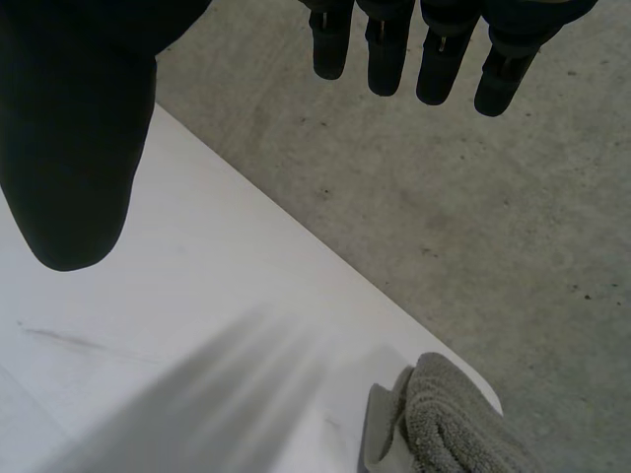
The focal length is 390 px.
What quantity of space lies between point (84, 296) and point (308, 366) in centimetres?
20.2

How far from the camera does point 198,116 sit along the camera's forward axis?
75.6cm

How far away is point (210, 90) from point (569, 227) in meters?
0.662

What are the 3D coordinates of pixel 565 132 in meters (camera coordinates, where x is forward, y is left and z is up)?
(0.574, -0.378, 0.150)

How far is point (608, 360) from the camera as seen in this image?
1.968 ft

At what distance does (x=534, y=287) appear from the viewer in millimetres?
618

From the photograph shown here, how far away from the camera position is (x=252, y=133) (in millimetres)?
727

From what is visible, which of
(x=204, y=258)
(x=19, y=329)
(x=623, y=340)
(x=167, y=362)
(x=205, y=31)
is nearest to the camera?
(x=19, y=329)

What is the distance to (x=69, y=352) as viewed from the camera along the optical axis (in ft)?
0.764

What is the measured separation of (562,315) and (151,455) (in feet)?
2.063

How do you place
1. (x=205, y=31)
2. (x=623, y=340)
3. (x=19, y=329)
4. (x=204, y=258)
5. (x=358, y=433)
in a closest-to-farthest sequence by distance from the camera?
(x=19, y=329), (x=358, y=433), (x=204, y=258), (x=623, y=340), (x=205, y=31)

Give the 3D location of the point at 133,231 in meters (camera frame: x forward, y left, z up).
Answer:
(0.370, 0.171, 0.002)

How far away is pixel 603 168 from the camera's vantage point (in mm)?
566

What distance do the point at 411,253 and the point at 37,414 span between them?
0.570 meters

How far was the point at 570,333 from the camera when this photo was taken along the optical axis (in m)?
0.612

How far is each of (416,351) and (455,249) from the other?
188 millimetres

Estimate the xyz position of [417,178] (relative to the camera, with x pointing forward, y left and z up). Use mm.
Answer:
(649, -176, 91)

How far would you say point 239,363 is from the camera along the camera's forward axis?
0.315m

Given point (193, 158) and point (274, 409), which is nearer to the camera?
point (274, 409)

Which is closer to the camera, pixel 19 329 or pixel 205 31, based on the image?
pixel 19 329

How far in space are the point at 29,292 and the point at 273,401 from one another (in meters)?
0.188

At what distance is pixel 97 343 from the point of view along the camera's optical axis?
25.0cm
